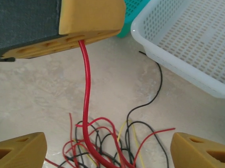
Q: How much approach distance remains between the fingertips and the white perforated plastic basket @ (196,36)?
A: about 0.338 m
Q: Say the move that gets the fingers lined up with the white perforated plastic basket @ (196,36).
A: right by 0.219 m, up by 0.001 m
